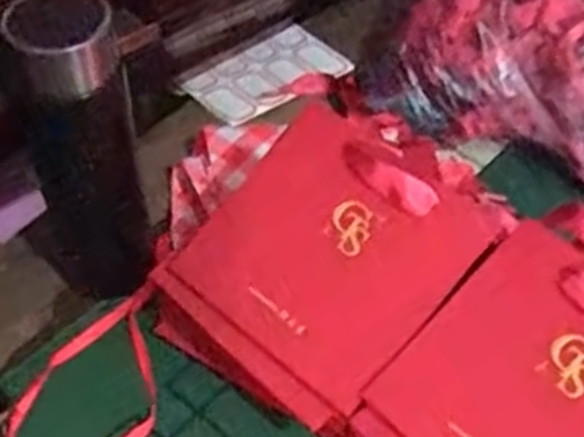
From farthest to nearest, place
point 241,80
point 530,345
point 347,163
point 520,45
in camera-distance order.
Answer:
point 241,80, point 520,45, point 347,163, point 530,345

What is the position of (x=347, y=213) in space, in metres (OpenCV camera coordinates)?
(0.033, -0.003, 0.519)

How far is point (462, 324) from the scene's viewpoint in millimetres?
488

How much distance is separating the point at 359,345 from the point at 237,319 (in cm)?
7.3

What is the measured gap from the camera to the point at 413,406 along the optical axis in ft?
1.558

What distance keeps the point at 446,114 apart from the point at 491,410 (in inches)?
11.77

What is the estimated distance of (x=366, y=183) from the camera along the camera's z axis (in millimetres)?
519

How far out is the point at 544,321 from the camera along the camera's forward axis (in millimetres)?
477

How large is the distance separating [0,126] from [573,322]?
1.116 ft

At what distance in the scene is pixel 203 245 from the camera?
0.523 metres

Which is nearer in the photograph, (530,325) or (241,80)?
(530,325)

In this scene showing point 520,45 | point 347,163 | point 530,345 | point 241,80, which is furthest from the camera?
point 241,80

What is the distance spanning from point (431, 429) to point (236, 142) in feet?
0.909

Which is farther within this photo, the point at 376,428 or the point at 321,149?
the point at 321,149

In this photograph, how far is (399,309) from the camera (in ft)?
1.641

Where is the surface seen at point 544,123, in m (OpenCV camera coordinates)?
(0.188, -0.071, 0.670)

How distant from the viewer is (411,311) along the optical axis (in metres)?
0.497

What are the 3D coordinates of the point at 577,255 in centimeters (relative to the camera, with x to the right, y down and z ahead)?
(15.5, 2.0, 48.4)

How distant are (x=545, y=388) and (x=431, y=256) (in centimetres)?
9.5

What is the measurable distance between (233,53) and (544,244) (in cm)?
38.1

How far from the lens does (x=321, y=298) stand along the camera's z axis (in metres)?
0.511

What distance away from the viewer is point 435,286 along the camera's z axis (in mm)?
499

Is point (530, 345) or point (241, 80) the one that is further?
point (241, 80)
